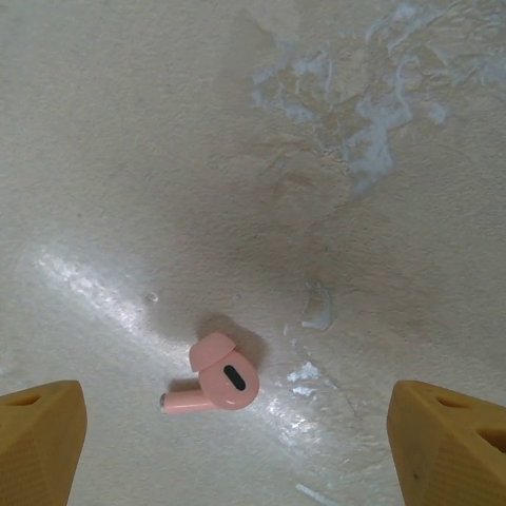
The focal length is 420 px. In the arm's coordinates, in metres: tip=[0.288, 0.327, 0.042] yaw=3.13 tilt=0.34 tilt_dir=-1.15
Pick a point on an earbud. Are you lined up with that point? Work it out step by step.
Earbud: at (228, 378)
Where the gripper would land: (249, 358)
Error right in the image: about -0.006 m
Error up in the image: about -0.005 m
Image right, in the arm's axes = (cos(yaw), sin(yaw)) = (cos(3.13), sin(3.13)) = (-1.000, 0.012)
Image up, in the arm's axes = (-sin(yaw), cos(yaw)) = (-0.012, -1.000)
Move = error right * image right + error up * image up = -0.006 * (-1.000, 0.012) + (-0.005) * (-0.012, -1.000) = (0.006, 0.005) m
Goal = tip + move = (0.288, 0.327) + (0.006, 0.005) = (0.294, 0.332) m
Distance to move = sqrt(0.006^2 + 0.005^2) = 0.008 m
Lined up (within 0.02 m)? 0.008 < 0.02, so yes
